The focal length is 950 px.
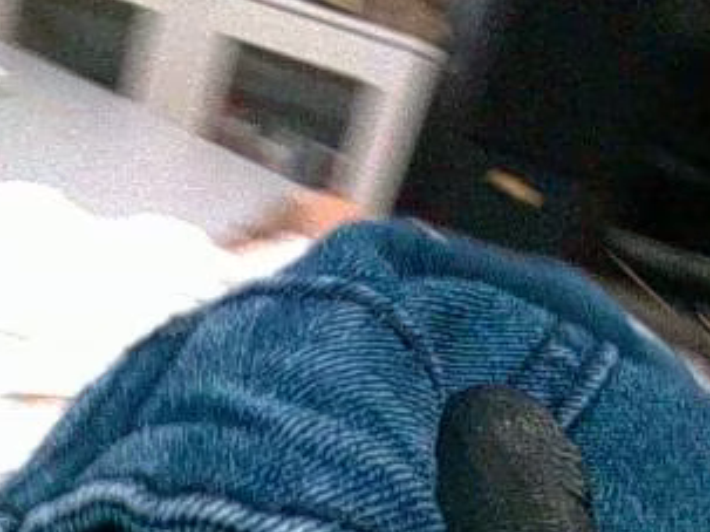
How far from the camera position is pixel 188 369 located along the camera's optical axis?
8.3 cm

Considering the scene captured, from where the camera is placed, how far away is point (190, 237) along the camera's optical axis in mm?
589

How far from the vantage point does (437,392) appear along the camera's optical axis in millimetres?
94

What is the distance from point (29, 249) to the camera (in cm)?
47.2

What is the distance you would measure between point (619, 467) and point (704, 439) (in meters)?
0.012

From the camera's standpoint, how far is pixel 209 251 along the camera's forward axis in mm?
515

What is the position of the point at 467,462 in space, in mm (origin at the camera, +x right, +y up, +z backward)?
(9, -16, -78)

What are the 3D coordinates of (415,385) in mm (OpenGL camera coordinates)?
(6, -11, -88)

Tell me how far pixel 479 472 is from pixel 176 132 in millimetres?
1026

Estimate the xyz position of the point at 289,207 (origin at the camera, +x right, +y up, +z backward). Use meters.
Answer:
(-0.036, 0.031, -0.510)

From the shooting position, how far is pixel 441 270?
0.401ft

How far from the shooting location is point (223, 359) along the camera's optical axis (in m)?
0.083

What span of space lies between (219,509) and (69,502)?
0.016m

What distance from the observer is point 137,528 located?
0.220ft

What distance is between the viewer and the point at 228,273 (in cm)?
48.1

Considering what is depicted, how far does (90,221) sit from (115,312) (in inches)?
6.52
